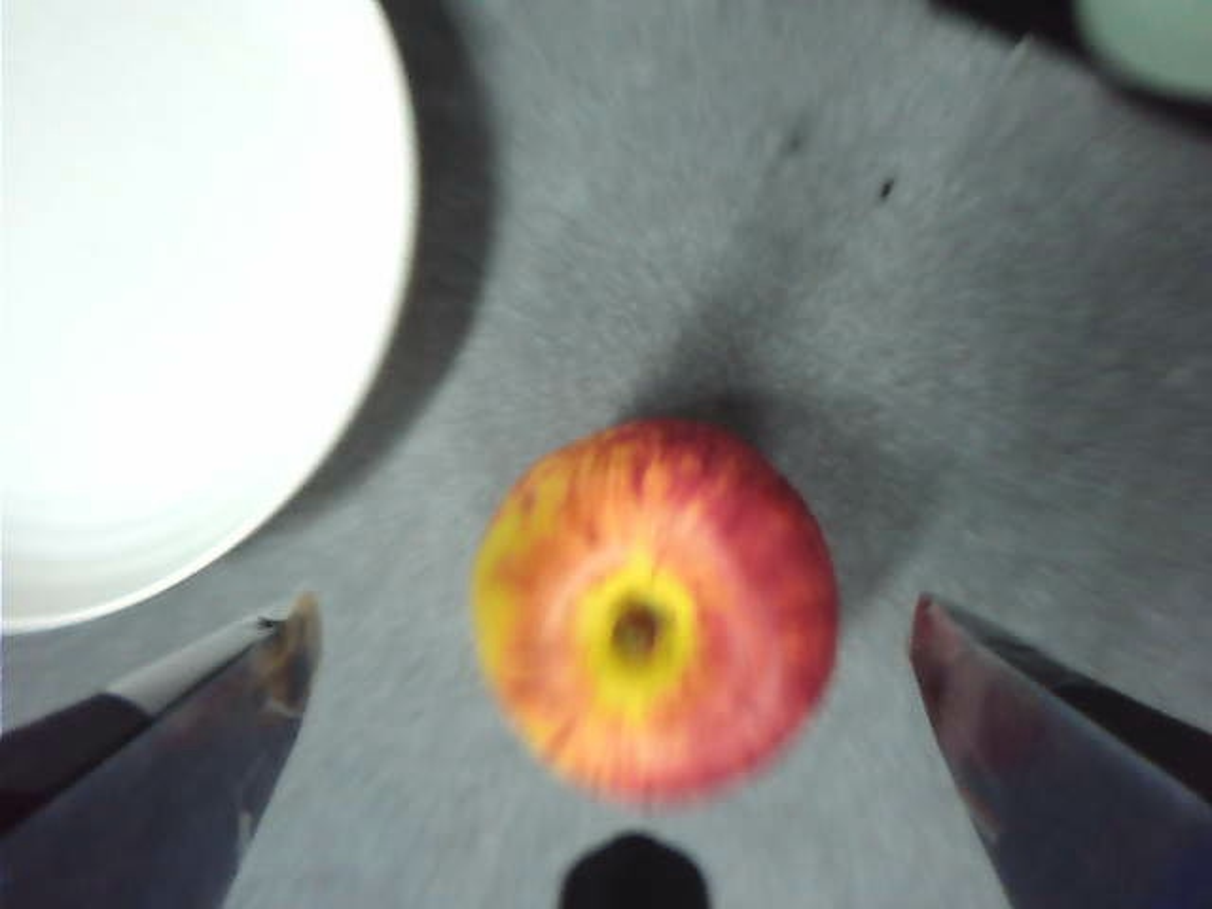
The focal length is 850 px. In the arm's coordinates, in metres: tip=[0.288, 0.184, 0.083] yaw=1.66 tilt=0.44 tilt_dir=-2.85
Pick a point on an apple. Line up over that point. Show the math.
Apple: at (654, 606)
Going straight down, the gripper lands at: (627, 606)
Offset right in the image ≈ 0.005 m
Offset up in the image ≈ 0.000 m
Image right, in the arm's axes = (cos(yaw), sin(yaw)) = (cos(1.66), sin(1.66)) = (-0.089, 0.996)
Image up, in the arm's axes = (-sin(yaw), cos(yaw)) = (-0.996, -0.089)
Move = offset right × image right + offset up × image up = 0.005 × (-0.089, 0.996) + 0.000 × (-0.996, -0.089) = (0.000, 0.005) m
New position = tip + move = (0.288, 0.184) + (0.000, 0.005) = (0.288, 0.189) m
Distance to move = √(0.000² + 0.005²) = 0.005 m
Lined up to begin with (within 0.02 m)? 0.005 < 0.02, so yes
